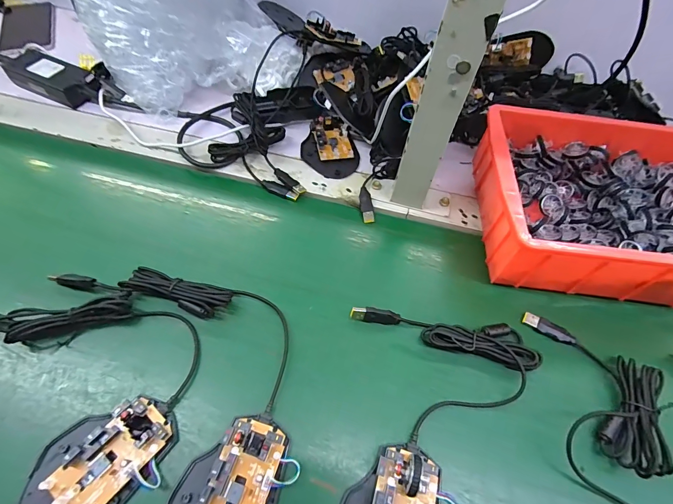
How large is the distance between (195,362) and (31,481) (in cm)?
13.1

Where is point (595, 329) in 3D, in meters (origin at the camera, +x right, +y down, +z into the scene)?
(0.259, 0.077, 0.346)

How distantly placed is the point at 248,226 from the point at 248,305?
0.316 feet

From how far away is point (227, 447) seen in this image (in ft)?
0.875

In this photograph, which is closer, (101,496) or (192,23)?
(101,496)

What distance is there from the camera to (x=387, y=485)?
0.851ft

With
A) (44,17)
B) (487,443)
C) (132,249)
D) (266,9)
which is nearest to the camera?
(487,443)

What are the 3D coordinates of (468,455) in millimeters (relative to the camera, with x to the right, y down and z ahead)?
(107, 166, 282)

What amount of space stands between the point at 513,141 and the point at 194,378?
432 millimetres

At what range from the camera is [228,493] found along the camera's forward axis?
25.1 centimetres

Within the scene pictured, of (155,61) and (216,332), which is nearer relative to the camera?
(216,332)

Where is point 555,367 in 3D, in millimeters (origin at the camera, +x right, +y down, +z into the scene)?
(204, 107, 322)

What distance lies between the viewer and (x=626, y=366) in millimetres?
317

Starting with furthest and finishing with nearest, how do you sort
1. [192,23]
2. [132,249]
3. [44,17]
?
1. [44,17]
2. [192,23]
3. [132,249]

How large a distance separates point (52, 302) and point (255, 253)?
215 millimetres

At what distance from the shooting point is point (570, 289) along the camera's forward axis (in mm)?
352

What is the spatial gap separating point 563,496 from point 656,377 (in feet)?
0.461

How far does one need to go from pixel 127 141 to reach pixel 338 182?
0.904 feet

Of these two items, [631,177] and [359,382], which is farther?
[631,177]

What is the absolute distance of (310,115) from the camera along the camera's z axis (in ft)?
1.582

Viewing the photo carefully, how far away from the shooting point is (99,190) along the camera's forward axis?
402 mm

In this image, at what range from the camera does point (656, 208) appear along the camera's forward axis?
384 millimetres

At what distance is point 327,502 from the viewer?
260 mm
